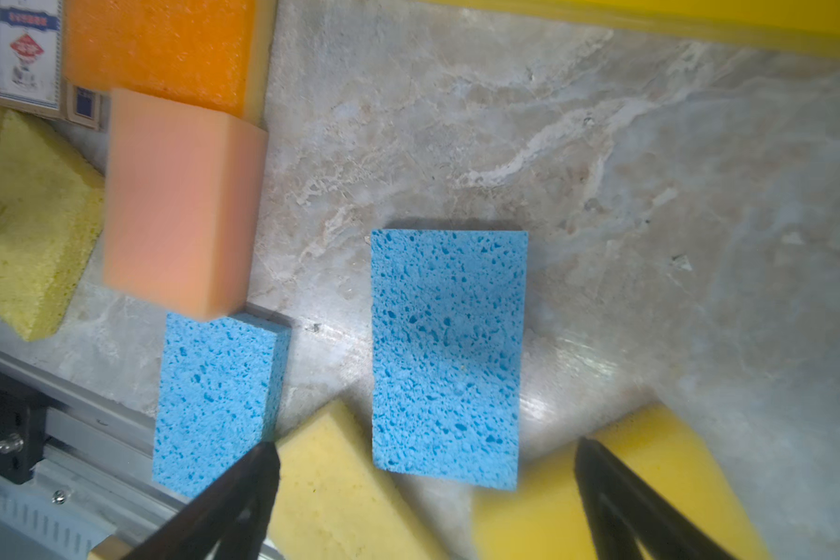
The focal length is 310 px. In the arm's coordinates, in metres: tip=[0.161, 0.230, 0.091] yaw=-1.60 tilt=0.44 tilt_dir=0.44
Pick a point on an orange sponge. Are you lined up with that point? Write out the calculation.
Orange sponge: at (185, 49)
Going straight down, the gripper lands at: (450, 376)
Gap right in the image: about -0.136 m
Gap up in the image: about 0.155 m
Image right, in the arm's axes = (cos(yaw), sin(yaw)) = (cos(-1.60), sin(-1.60)) = (-0.029, -1.000)
Image up, in the arm's axes = (-sin(yaw), cos(yaw)) = (1.000, -0.029)
Move = gap right * image right + gap up * image up = -0.136 * (-0.029, -1.000) + 0.155 * (1.000, -0.029) = (0.159, 0.132) m
Target = tip + move = (0.161, 0.230) + (0.159, 0.132) = (0.320, 0.362) m
Distance to move = sqrt(0.159^2 + 0.132^2) = 0.207 m
Lined up (within 0.02 m)? 0.207 >= 0.02, so no
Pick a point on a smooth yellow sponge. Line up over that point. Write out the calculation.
Smooth yellow sponge: at (530, 523)
Going straight down, the gripper lands at: (450, 376)
Gap right in the image: about 0.039 m
Gap up in the image: about -0.062 m
Image right, in the arm's axes = (cos(yaw), sin(yaw)) = (cos(-1.60), sin(-1.60)) = (-0.029, -1.000)
Image up, in the arm's axes = (-sin(yaw), cos(yaw)) = (1.000, -0.029)
Move = gap right * image right + gap up * image up = 0.039 * (-0.029, -1.000) + (-0.062) * (1.000, -0.029) = (-0.063, -0.037) m
Target = tip + move = (0.161, 0.230) + (-0.063, -0.037) = (0.098, 0.193) m
Distance to move = sqrt((-0.063)^2 + (-0.037)^2) = 0.073 m
Lined up already (within 0.02 m)? 0.073 >= 0.02, so no
